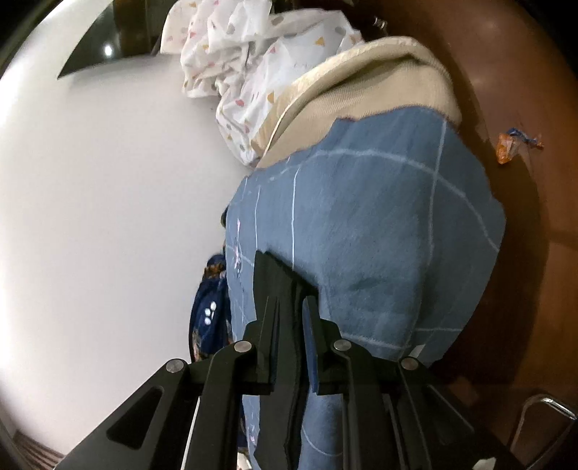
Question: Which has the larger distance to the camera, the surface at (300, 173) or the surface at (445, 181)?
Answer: the surface at (300, 173)

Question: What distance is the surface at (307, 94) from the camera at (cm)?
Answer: approximately 31.4 centimeters

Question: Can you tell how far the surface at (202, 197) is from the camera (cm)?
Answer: approximately 75.6 centimeters

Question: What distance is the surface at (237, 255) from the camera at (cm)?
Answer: approximately 47.3 centimeters

